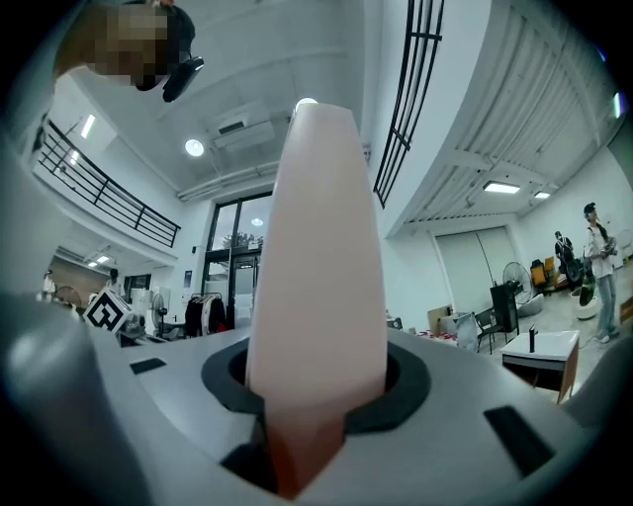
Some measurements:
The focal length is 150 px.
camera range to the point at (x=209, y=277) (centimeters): 356
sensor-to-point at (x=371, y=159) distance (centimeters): 357
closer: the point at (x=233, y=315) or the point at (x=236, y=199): point at (x=233, y=315)
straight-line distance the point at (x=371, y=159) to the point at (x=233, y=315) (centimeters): 531
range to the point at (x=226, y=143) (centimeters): 317
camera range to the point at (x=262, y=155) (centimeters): 410
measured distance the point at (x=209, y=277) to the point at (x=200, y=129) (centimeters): 418
